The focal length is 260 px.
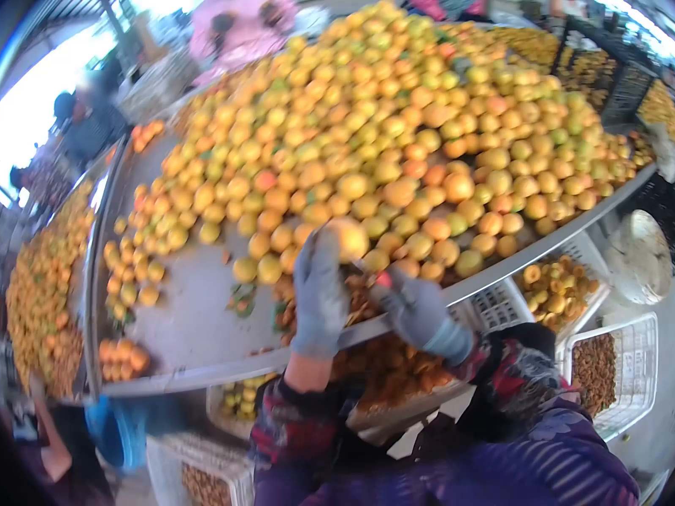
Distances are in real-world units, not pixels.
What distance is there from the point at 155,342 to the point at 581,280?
115.3cm

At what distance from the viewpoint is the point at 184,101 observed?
2.592 feet

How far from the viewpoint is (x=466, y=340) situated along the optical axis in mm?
272

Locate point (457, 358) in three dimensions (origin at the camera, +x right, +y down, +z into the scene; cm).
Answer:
(14.0, 12.8, 26.6)

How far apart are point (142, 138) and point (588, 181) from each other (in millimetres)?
1473

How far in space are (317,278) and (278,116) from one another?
42.6 cm

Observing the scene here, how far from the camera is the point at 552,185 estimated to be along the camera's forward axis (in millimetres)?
384

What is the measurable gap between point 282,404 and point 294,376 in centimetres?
4.0

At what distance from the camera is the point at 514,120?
16.25 inches

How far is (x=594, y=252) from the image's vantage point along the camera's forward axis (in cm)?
48.4

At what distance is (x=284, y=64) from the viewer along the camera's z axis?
0.473 m

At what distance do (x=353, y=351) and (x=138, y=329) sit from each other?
54.6 centimetres

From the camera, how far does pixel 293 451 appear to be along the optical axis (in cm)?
23.9

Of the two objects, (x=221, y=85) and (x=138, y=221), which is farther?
(x=221, y=85)

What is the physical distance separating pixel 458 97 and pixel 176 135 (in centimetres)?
90.8

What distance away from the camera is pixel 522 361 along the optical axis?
257 mm

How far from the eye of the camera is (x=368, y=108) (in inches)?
18.75

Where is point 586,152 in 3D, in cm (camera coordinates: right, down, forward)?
(59.6, -24.0, 36.6)

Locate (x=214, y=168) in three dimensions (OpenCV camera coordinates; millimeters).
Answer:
(-280, -187, 518)
